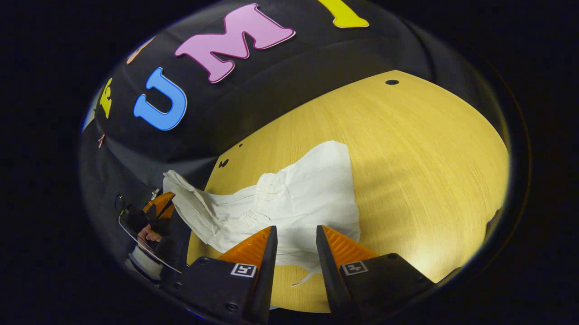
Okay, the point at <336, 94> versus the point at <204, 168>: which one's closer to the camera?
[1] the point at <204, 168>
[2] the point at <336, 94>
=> 2
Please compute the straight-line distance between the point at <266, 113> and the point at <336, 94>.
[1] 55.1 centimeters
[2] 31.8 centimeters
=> 2
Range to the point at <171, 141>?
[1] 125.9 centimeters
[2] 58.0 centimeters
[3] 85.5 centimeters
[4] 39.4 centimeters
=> 2
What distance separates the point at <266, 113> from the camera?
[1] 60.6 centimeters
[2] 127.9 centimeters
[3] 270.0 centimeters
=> 1
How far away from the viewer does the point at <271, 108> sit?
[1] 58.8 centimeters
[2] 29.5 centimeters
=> 1
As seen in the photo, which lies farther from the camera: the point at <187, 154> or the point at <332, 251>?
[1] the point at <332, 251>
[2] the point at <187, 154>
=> 2
